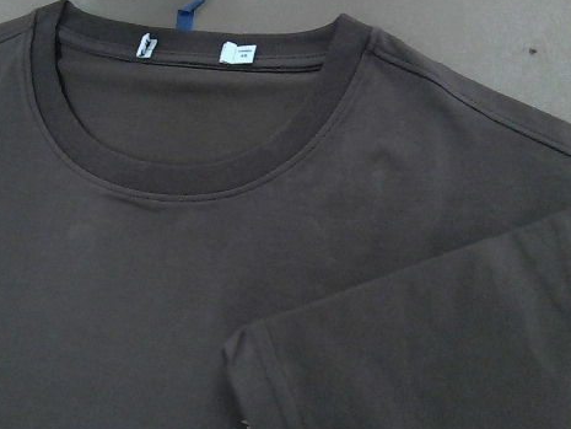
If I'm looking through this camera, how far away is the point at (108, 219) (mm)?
Around 293 millimetres
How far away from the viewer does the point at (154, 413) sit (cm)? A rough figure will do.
Around 26 centimetres
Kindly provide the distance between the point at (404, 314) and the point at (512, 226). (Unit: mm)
Around 63 millimetres
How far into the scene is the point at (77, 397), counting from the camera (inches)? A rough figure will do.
Around 11 inches
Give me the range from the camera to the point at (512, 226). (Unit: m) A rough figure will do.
Around 0.27 metres
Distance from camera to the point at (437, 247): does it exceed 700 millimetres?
No
